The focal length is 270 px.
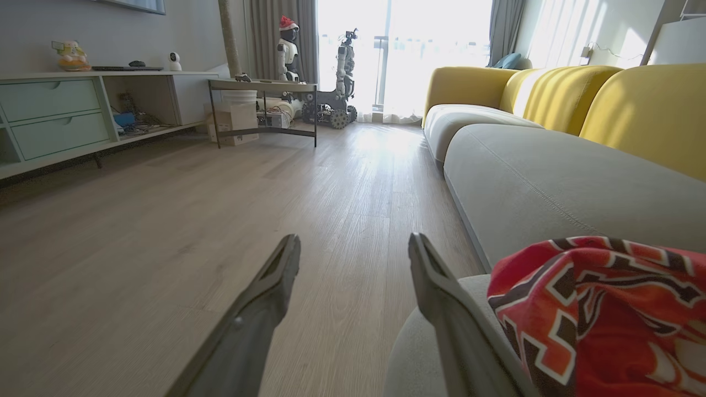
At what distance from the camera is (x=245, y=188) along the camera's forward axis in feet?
4.695

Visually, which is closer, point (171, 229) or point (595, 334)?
point (595, 334)

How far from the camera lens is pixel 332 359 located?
0.586 m

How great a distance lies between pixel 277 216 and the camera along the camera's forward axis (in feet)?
3.820

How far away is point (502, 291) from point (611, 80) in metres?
1.576

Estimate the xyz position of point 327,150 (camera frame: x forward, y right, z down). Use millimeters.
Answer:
(2223, -190, -385)

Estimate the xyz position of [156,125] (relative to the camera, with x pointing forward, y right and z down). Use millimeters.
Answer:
(1876, -1338, -505)

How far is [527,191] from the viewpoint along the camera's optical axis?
0.633m

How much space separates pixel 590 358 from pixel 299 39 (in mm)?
3930

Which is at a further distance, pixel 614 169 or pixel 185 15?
pixel 185 15

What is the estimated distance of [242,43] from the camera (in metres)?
3.309

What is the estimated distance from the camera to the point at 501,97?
8.059ft

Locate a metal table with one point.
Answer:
[265, 88]

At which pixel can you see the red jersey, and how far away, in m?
(601, 308), 0.145 m

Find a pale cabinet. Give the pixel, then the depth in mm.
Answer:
(55, 115), 1205 mm

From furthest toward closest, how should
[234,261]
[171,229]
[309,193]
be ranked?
[309,193] → [171,229] → [234,261]

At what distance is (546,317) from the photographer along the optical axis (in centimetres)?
14.9

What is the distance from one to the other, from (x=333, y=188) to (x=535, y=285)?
1.344 meters

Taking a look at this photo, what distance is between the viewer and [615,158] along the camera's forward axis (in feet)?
2.648

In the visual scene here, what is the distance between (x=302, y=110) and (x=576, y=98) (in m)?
2.837
